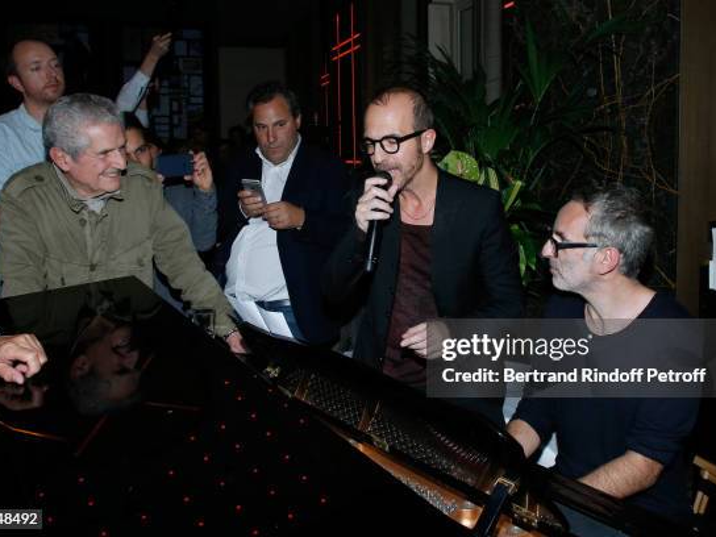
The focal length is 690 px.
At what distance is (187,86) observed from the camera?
27.8 feet

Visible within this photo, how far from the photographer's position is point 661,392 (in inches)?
65.4

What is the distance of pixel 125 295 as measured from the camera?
7.14 ft

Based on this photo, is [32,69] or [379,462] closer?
[379,462]

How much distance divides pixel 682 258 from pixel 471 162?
1169 millimetres

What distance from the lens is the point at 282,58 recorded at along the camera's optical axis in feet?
48.3

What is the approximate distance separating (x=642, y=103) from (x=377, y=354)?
6.95 ft

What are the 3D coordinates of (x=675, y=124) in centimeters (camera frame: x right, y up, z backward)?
(153, 69, -331)

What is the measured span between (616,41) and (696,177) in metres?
0.82

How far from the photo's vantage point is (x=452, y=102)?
142 inches

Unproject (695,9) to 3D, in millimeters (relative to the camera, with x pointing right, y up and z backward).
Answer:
(1566, 1200, -3197)

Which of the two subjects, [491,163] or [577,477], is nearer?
[577,477]

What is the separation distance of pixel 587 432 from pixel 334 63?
7.98 meters

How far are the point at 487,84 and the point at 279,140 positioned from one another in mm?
2183

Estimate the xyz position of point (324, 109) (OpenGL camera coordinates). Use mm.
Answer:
(-508, 2398, -10380)

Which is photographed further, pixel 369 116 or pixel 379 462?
pixel 369 116

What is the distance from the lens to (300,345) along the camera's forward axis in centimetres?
155

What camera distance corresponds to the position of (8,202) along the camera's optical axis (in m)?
2.21

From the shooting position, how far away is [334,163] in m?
3.14

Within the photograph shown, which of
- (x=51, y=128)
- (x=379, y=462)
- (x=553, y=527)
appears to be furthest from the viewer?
(x=51, y=128)

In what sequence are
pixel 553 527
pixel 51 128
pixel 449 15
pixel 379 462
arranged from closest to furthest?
pixel 553 527 < pixel 379 462 < pixel 51 128 < pixel 449 15

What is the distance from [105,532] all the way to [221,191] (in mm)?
2372

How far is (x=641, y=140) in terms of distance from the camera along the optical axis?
3475 millimetres
